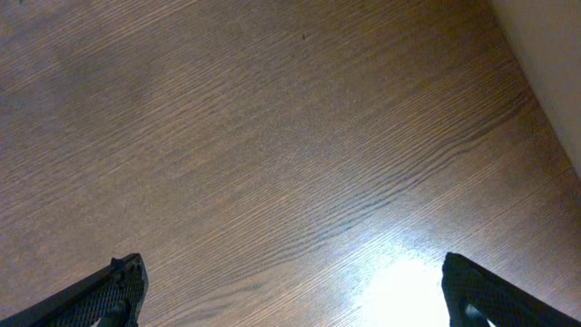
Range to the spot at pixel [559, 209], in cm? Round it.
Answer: approx. 33 cm
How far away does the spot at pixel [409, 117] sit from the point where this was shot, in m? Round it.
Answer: approx. 0.31 m
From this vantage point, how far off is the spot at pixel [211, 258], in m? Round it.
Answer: approx. 0.29 m
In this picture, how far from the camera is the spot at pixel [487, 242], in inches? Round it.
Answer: approx. 13 in
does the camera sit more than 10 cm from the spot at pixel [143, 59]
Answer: yep
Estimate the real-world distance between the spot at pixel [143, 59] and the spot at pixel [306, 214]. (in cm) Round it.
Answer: approx. 22 cm
